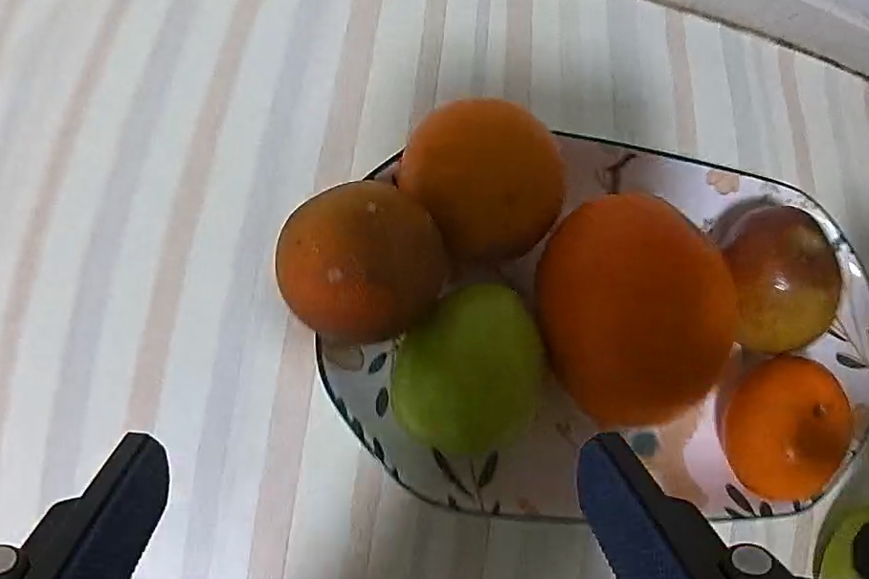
### How much jaw opening does the green fruit require? Use mm. Just the number.
56

### The oval patterned plate at <654, 172> and the green fruit at <467, 368>: distance? Use mm. Just the number.
133

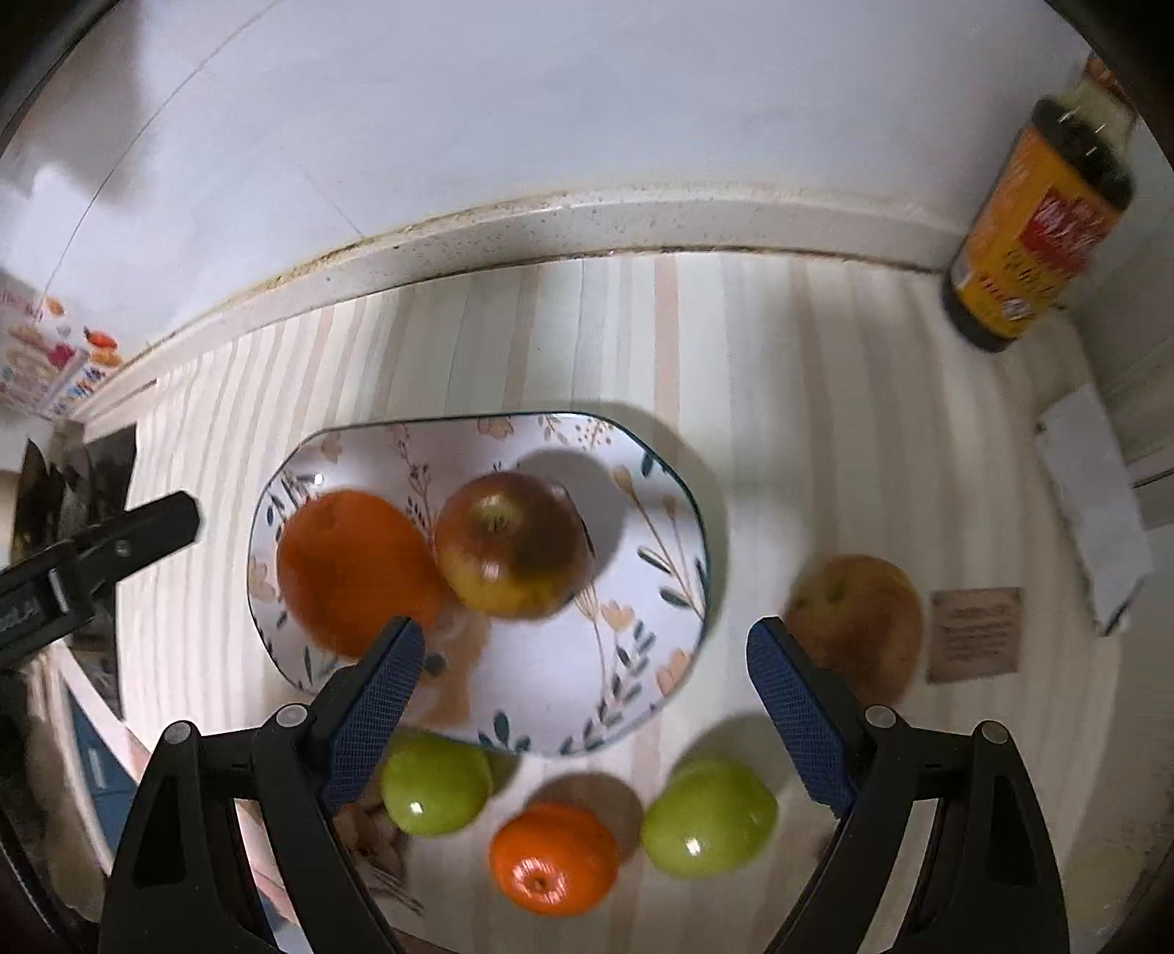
### How much jaw opening does the red apple at <514, 540> require? Use mm. Just the number.
58

### The yellowish apple at <859, 624> and the red apple at <514, 540>: distance? Use mm. Just the number.
128

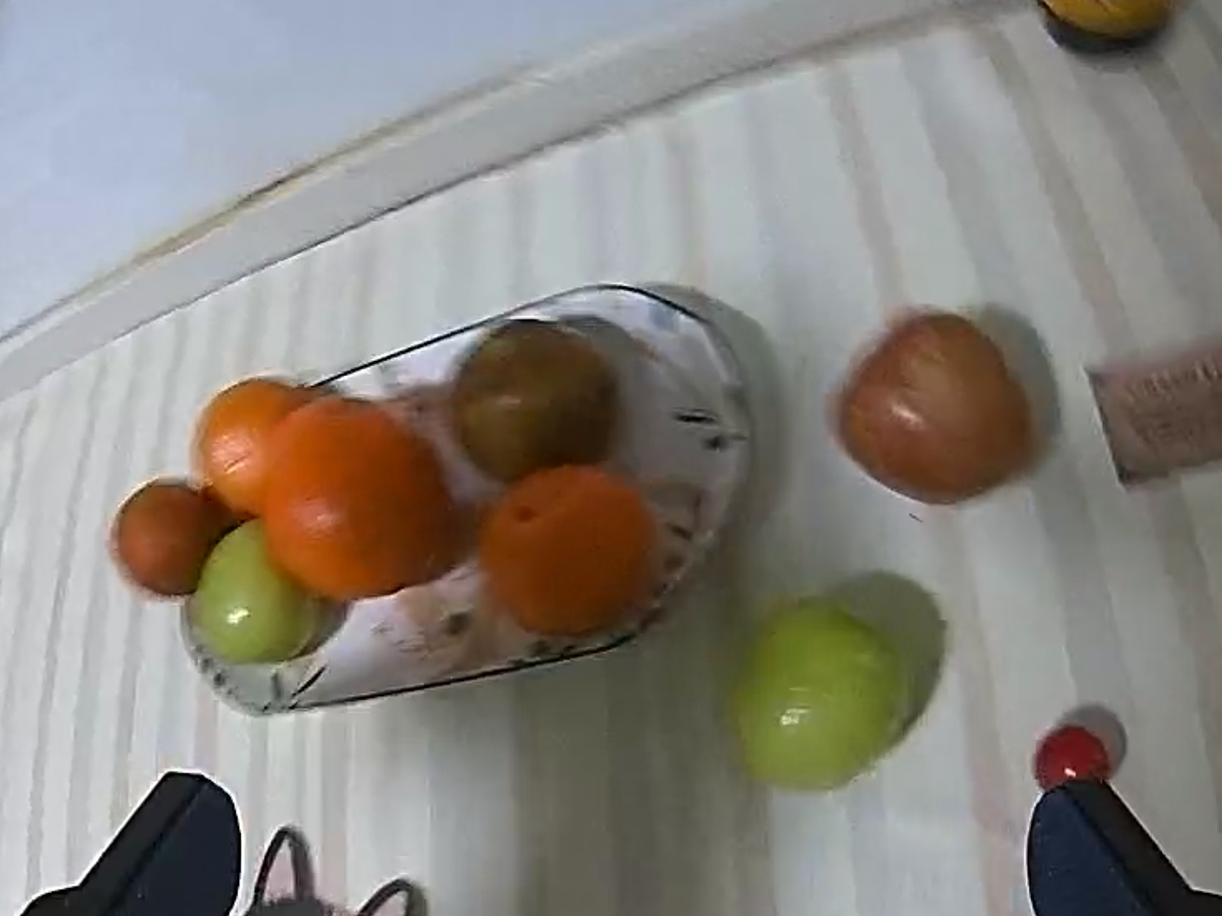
### The small brown card at <1204, 406> and the green apple at <822, 694>: distance? Use mm. Just the number.
175

